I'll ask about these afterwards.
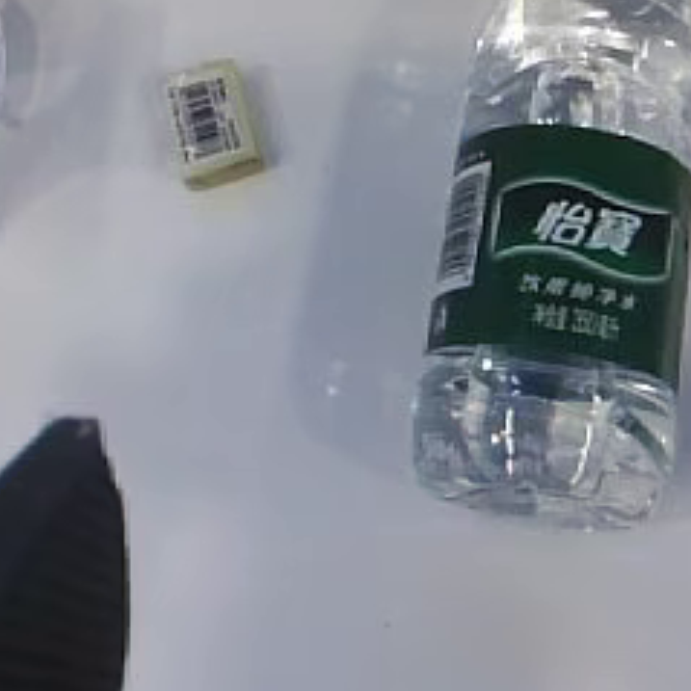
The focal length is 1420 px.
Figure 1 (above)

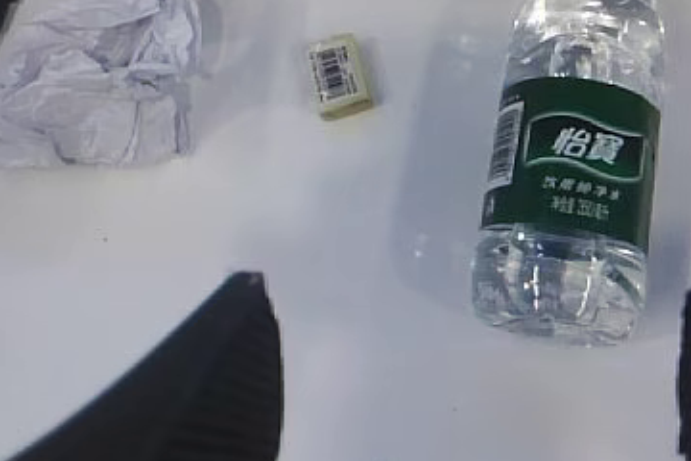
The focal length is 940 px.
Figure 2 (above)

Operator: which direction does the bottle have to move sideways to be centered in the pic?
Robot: left
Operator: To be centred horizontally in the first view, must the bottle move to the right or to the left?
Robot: left
